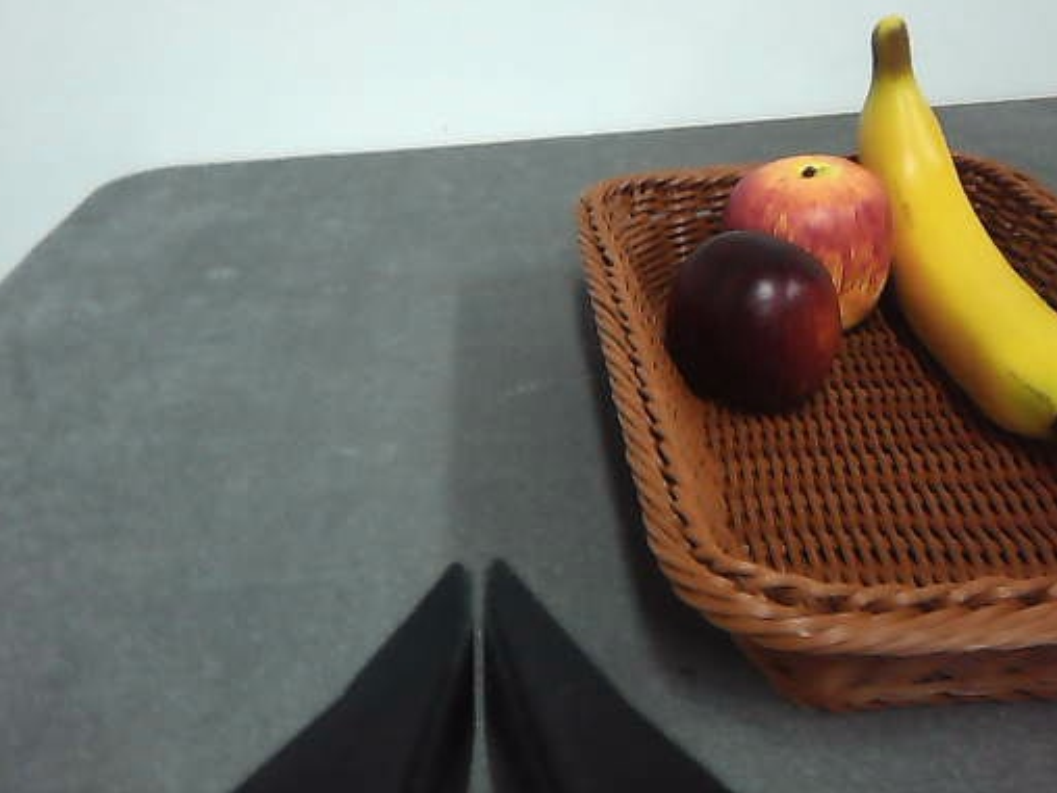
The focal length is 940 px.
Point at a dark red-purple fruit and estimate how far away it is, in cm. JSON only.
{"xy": [756, 321], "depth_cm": 32.8}
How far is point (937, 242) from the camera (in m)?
0.37
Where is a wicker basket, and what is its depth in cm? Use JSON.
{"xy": [673, 488], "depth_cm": 24.5}
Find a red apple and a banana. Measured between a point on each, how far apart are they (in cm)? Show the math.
Red apple: pixel (812, 227), depth ≈ 36.3 cm
Banana: pixel (966, 267), depth ≈ 35.3 cm
Gap in the image plane ≈ 5.6 cm
Depth gap = 36.3 - 35.3 = 1.0 cm
Straight-line distance = sqrt(gap in the image plane^2 + depth gap^2) = sqrt(5.6^2 + 1.0^2) = 5.7 cm
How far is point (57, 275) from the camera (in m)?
0.56
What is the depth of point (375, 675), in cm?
9.2
